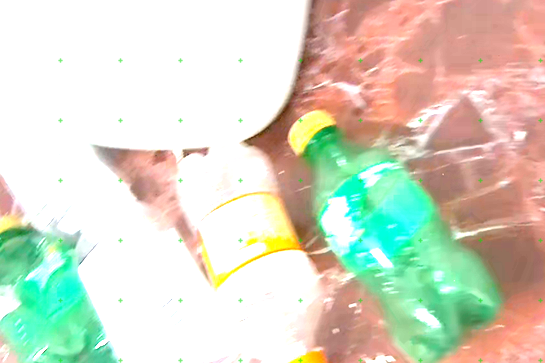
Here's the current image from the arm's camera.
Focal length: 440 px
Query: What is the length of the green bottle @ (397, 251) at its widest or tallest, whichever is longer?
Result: 157 mm
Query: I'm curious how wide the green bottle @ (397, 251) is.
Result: 60 mm
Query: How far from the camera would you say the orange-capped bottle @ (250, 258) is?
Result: 248 mm
